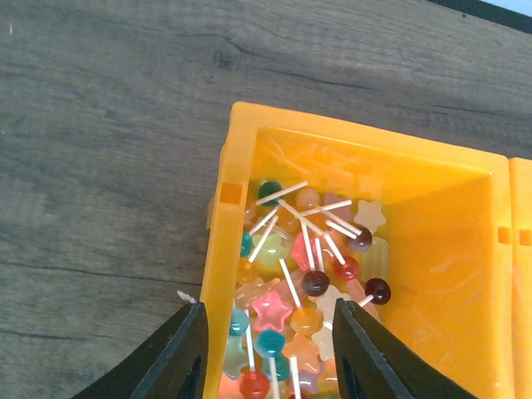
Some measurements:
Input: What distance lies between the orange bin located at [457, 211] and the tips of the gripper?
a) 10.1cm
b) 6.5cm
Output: a)
